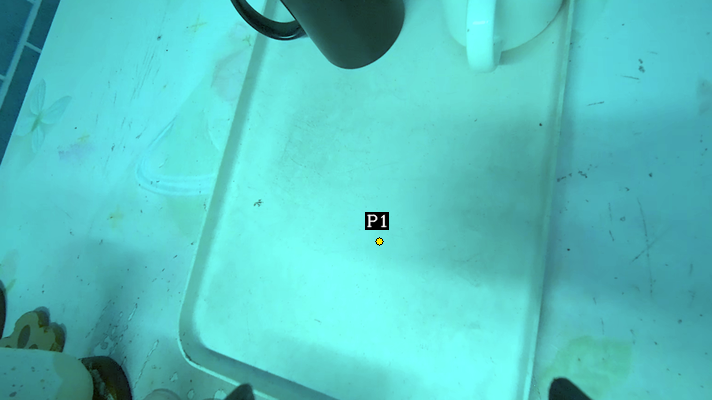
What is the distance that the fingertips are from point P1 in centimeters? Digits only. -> 13.6
